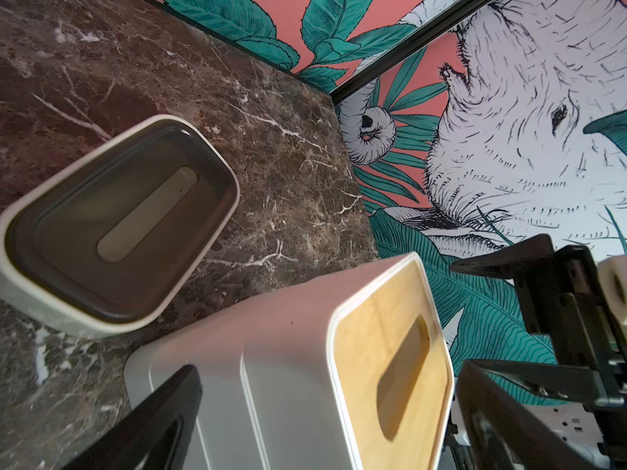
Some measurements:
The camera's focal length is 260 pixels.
Approach-axis distance from fingertips to the grey lid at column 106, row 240, please. Tell me briefly. That'd be 123 millimeters.
Is the grey lid rightward of where the gripper currently is? Write 1 for yes and 0 for no. 0
